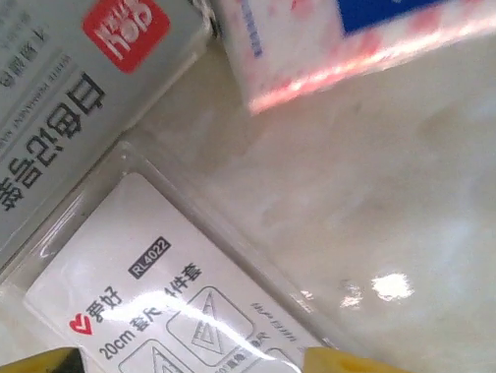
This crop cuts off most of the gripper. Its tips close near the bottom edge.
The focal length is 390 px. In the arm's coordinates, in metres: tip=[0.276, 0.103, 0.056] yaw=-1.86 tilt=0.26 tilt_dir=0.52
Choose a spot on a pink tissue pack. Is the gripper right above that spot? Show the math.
Pink tissue pack: at (349, 30)
Where the gripper would land: (217, 281)
Gap right in the picture ≈ 0.032 m
Gap up in the picture ≈ 0.077 m
Picture right, in the arm's axes = (cos(yaw), sin(yaw)) = (cos(-1.86), sin(-1.86)) = (-0.285, -0.958)
Picture up, in the arm's axes = (-sin(yaw), cos(yaw)) = (0.958, -0.285)
Move = gap right * picture right + gap up * picture up = 0.032 * (-0.285, -0.958) + 0.077 * (0.958, -0.285) = (0.065, -0.053) m
Goal = tip + move = (0.276, 0.103) + (0.065, -0.053) = (0.341, 0.050) m
Distance to move = sqrt(0.065^2 + (-0.053)^2) = 0.084 m
Lined up (within 0.02 m)? 0.084 >= 0.02, so no
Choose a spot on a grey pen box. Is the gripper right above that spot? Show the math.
Grey pen box: at (5, 128)
Where the gripper would land: (217, 281)
Gap right in the picture ≈ -0.053 m
Gap up in the picture ≈ 0.055 m
Picture right, in the arm's axes = (cos(yaw), sin(yaw)) = (cos(-1.86), sin(-1.86)) = (-0.285, -0.958)
Picture up, in the arm's axes = (-sin(yaw), cos(yaw)) = (0.958, -0.285)
Move = gap right * picture right + gap up * picture up = -0.053 * (-0.285, -0.958) + 0.055 * (0.958, -0.285) = (0.068, 0.035) m
Goal = tip + move = (0.276, 0.103) + (0.068, 0.035) = (0.344, 0.138) m
Distance to move = sqrt(0.068^2 + 0.035^2) = 0.076 m
Lined up (within 0.02 m)? 0.076 >= 0.02, so no
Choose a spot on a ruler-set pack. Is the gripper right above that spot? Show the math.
Ruler-set pack: at (171, 305)
Where the gripper would land: (217, 281)
Gap right in the picture ≈ -0.018 m
Gap up in the picture ≈ -0.010 m
Picture right, in the arm's axes = (cos(yaw), sin(yaw)) = (cos(-1.86), sin(-1.86)) = (-0.285, -0.958)
Picture up, in the arm's axes = (-sin(yaw), cos(yaw)) = (0.958, -0.285)
Move = gap right * picture right + gap up * picture up = -0.018 * (-0.285, -0.958) + (-0.010) * (0.958, -0.285) = (-0.004, 0.020) m
Goal = tip + move = (0.276, 0.103) + (-0.004, 0.020) = (0.272, 0.123) m
Distance to move = sqrt((-0.004)^2 + 0.020^2) = 0.02040 m
Lined up (within 0.02 m)? 0.02040 >= 0.02, so no
